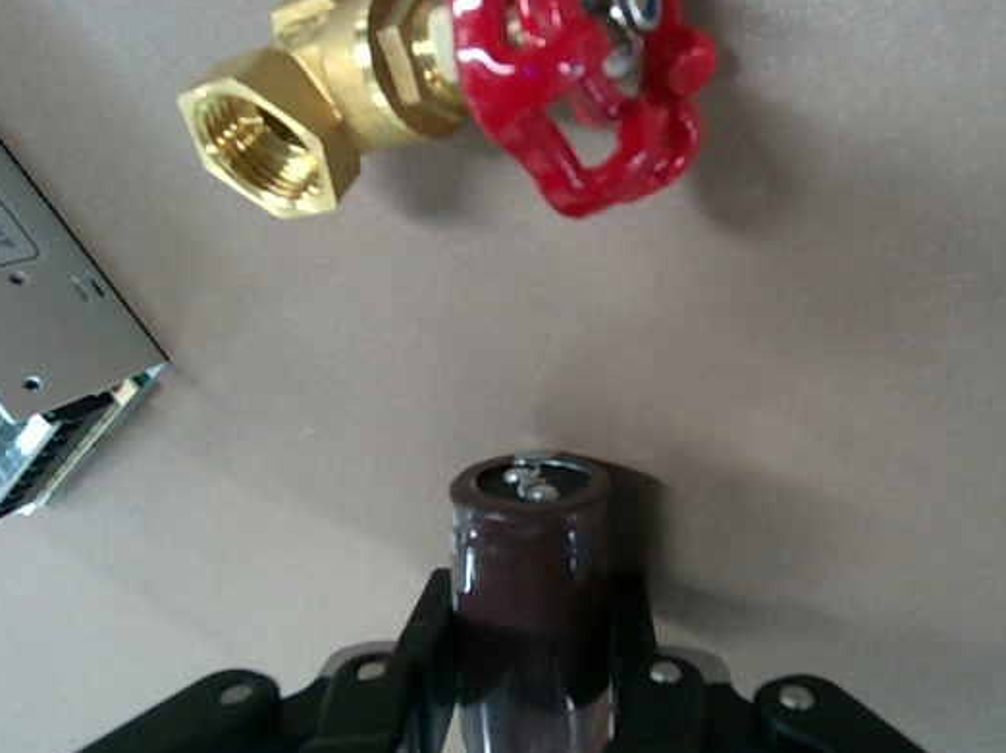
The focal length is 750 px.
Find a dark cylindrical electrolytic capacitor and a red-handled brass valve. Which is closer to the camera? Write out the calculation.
Dark cylindrical electrolytic capacitor: pixel (530, 569), depth: about 13.0 cm
Red-handled brass valve: pixel (557, 16), depth: about 7.7 cm
Depths: 7.7 < 13.0
Closer to the camera: red-handled brass valve
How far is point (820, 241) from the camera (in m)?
0.12
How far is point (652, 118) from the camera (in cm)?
9.0
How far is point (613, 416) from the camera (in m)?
0.14
